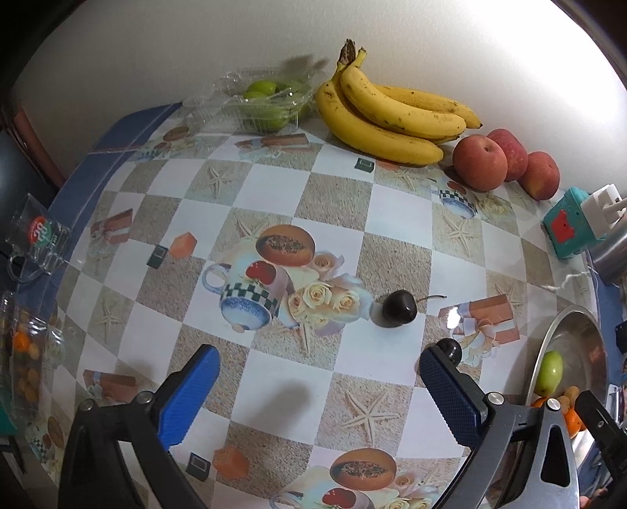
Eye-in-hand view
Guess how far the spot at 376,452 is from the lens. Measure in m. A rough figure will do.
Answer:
It's roughly 0.15 metres from the lens.
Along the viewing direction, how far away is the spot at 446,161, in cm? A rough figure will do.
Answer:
The spot at 446,161 sits about 27 centimetres away.
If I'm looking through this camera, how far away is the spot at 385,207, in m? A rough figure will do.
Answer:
That's 0.23 metres.
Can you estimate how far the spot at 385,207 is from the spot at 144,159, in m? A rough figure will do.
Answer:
~0.36 metres
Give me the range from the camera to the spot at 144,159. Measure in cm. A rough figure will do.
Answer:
27 centimetres from the camera.
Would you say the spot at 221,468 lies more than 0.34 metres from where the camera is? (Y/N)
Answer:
N.
